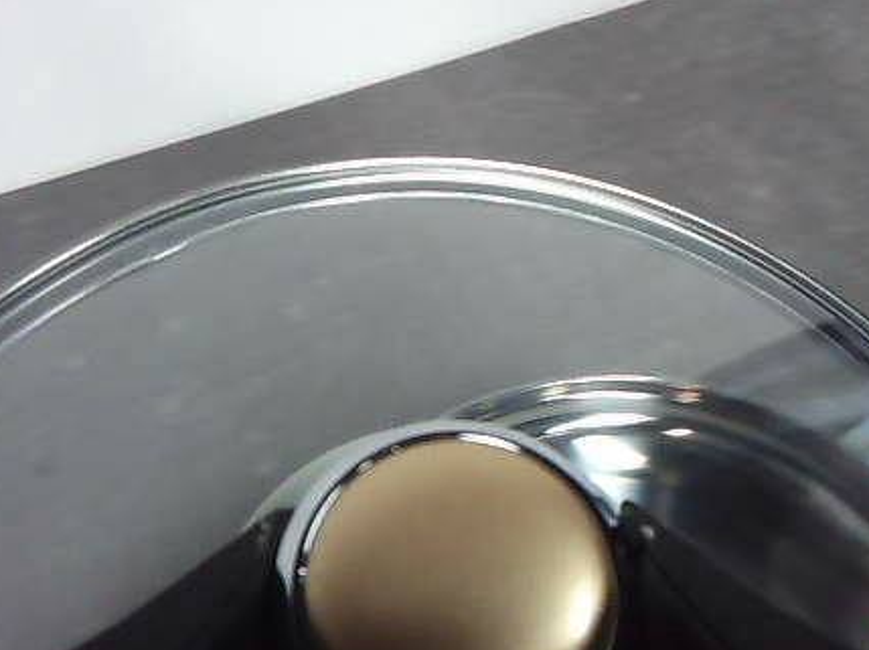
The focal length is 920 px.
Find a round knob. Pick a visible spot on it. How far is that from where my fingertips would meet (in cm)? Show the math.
Where the fingertips would meet: pixel (454, 535), depth ≈ 13.3 cm
Round knob: pixel (460, 576), depth ≈ 10.3 cm
Forward = object depth − fingertip depth = 10.3 − 13.3 = -3.0 cm
Right of the fingertips ≈ 0.1 cm
Down from the fingertips ≈ -0.2 cm
Total distance = √(forward² + right² + down²) = √((-3.0)² + 0.1² + (-0.2)²) = 3.0 cm
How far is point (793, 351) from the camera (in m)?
0.179
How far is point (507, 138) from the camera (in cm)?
73.6
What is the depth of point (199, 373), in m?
0.173
